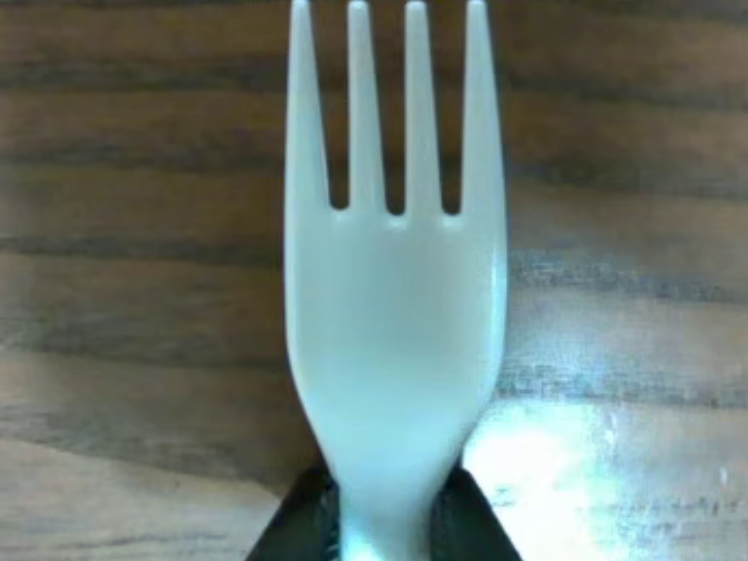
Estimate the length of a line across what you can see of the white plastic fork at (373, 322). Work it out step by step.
Real size ≈ 2.5 cm
Opposite edges: (288, 322), (503, 322)
Apparent size = 503 − 288 = 215 px
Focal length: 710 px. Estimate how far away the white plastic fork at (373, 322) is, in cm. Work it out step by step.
Depth = focal length × real size ÷ apparent size = 710 × 2.5 ÷ 215 = 8.3 cm
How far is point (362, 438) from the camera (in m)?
0.085
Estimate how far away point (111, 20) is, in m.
0.074
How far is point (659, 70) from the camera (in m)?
0.077
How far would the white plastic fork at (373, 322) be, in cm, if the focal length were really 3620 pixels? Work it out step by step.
Depth = focal length × real size ÷ apparent size = 3620 × 2.5 ÷ 215 = 42.1 cm
